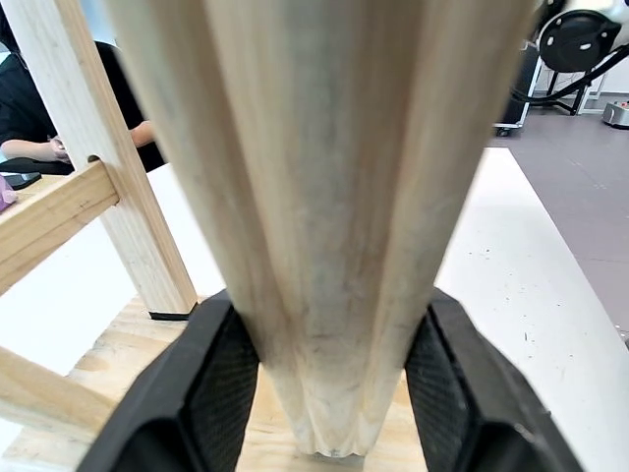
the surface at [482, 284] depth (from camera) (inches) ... 10.6
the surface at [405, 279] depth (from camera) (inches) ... 2.3
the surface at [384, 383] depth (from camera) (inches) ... 3.4
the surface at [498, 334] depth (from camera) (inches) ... 8.9
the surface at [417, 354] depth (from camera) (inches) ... 2.9
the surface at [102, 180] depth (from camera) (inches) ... 6.4
